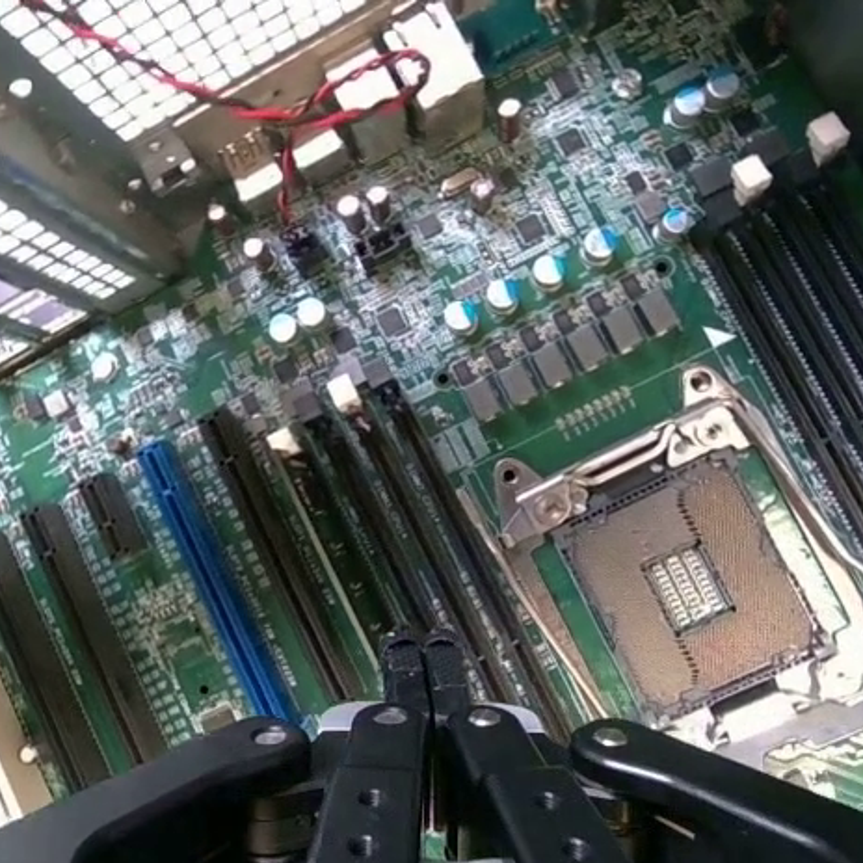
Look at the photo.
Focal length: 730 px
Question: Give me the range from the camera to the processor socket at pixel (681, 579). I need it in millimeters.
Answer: 193

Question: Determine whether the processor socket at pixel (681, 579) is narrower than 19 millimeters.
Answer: No

